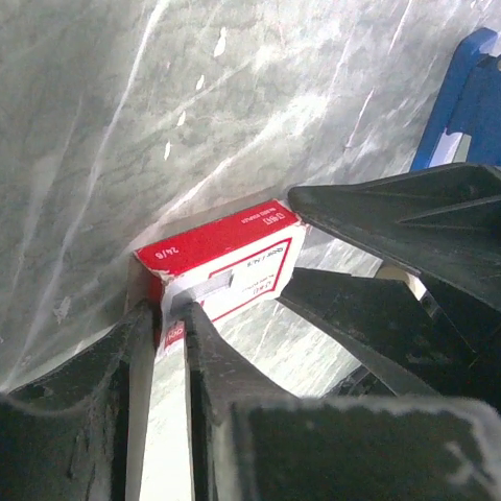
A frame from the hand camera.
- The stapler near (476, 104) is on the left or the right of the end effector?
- right
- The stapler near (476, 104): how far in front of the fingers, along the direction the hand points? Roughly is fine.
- about 0.13 m
